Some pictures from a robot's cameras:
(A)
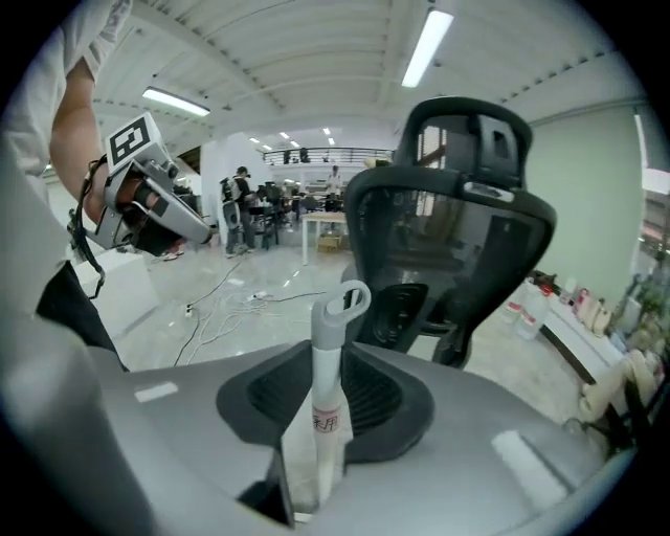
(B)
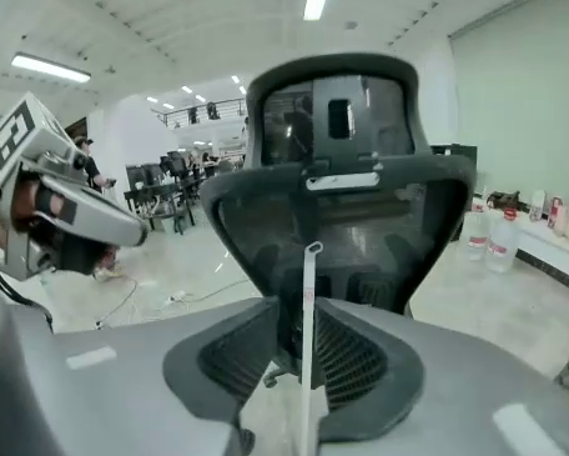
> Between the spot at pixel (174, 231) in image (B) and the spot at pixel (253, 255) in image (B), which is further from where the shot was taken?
spot at pixel (174, 231) in image (B)
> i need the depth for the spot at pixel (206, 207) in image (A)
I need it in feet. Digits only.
12.4
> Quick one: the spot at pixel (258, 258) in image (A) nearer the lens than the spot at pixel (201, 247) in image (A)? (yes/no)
yes
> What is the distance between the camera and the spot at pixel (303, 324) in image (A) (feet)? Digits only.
4.3
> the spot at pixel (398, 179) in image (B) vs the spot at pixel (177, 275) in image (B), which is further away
spot at pixel (177, 275) in image (B)
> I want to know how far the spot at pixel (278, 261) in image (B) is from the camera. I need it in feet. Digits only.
1.4
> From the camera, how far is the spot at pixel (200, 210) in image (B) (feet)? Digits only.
12.5
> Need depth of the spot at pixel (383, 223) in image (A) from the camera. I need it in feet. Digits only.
1.1
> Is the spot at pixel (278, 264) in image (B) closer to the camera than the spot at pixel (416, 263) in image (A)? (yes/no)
no
